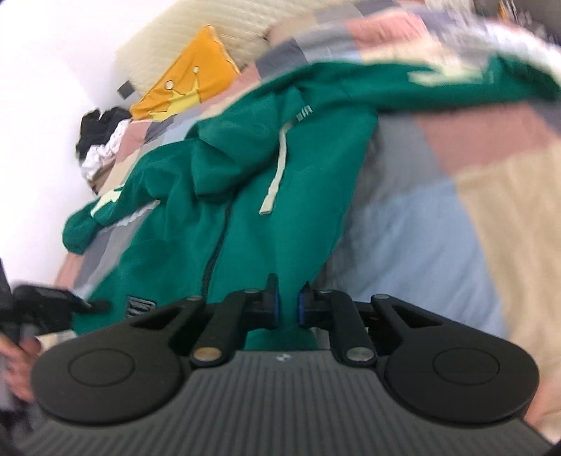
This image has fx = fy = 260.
[request] Let me check the distance from pixel (211, 12) to the green hoodie at (245, 196).
[reply] ~41.8 inches
[request] Tell me whether the green hoodie at (245, 196) is closer to the camera than pixel (122, 200). Reply YES or NO.
[reply] YES
[request] distance from pixel (488, 182) to pixel (243, 107)?
[reply] ~19.4 inches
[request] Pixel (325, 21) — depth?
[reply] ~30.1 inches
[request] How far does the camera sit from pixel (243, 107)?
[reply] ~21.2 inches
[request] Measure how far pixel (122, 200) and pixel (210, 32) are from each other.
[reply] ~33.4 inches
